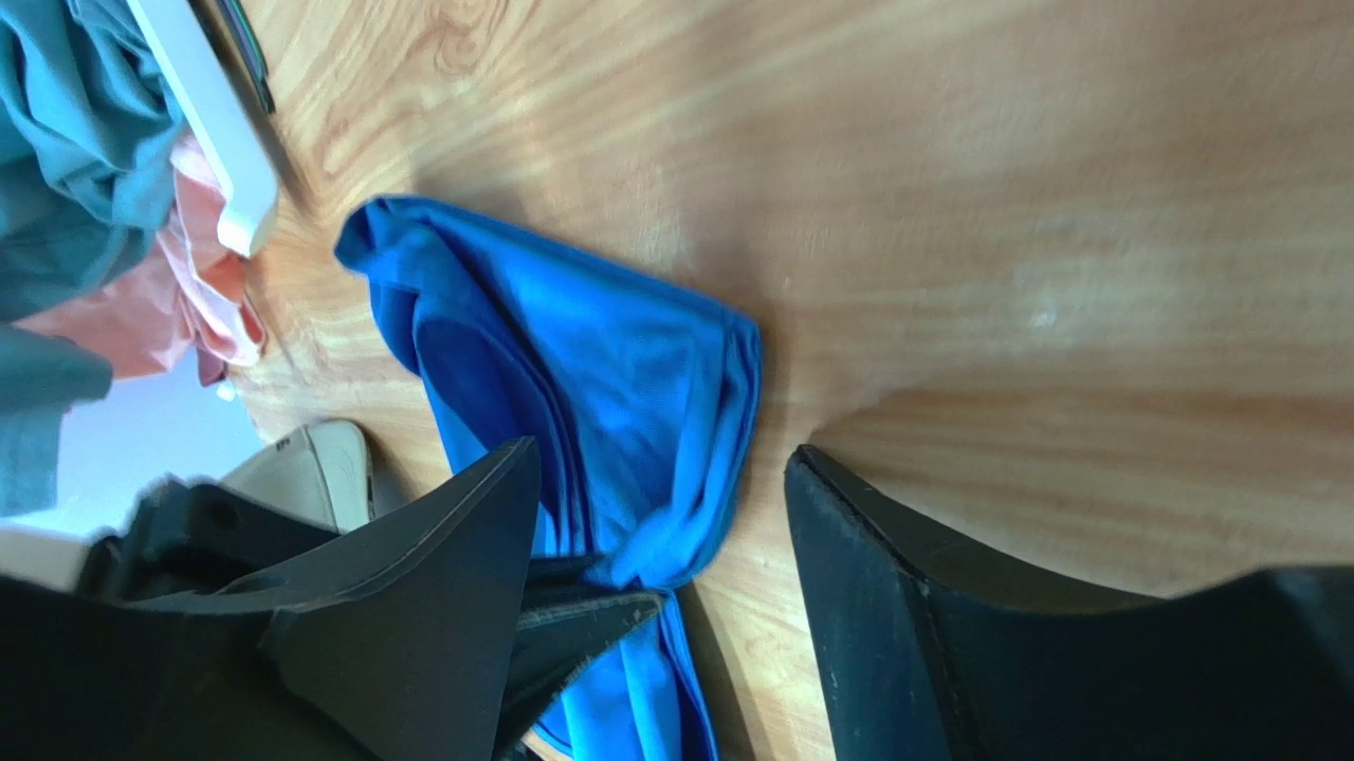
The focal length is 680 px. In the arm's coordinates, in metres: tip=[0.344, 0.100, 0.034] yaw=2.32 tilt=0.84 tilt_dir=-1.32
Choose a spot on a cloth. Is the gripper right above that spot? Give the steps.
Cloth: at (575, 355)
Where the gripper would land: (701, 434)
Error right in the image ≈ -0.049 m
Error up in the image ≈ 0.002 m
Image right, in the arm's axes = (cos(yaw), sin(yaw)) = (cos(2.32), sin(2.32)) = (-0.681, 0.732)
Image up, in the arm's axes = (-sin(yaw), cos(yaw)) = (-0.732, -0.681)
Move = error right · image right + error up · image up = -0.049 · (-0.681, 0.732) + 0.002 · (-0.732, -0.681) = (0.032, -0.037) m
Goal = tip + move = (0.344, 0.100) + (0.032, -0.037) = (0.376, 0.063) m
Distance to move = √(0.032² + (-0.037)²) = 0.049 m
Lined up (within 0.02 m)? 0.049 ≥ 0.02, so no
